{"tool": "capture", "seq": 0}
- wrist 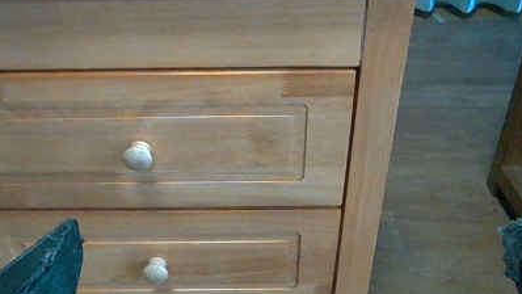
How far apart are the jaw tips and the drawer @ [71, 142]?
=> 39.6 centimeters
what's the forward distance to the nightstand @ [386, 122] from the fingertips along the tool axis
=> 31.4 centimeters
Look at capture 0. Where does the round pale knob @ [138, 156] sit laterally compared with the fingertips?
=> 9.7 centimeters left
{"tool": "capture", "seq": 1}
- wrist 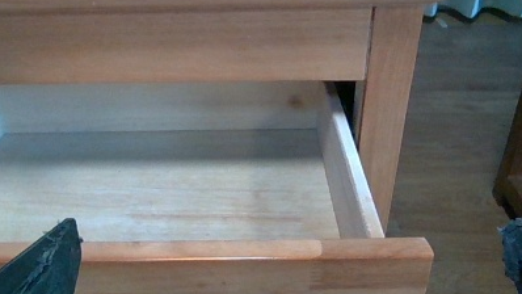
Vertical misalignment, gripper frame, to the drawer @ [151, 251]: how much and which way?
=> 12.2 centimeters down
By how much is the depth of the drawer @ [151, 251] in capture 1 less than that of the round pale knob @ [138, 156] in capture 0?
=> 18.1 centimeters
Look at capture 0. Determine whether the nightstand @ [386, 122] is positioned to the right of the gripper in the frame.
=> yes
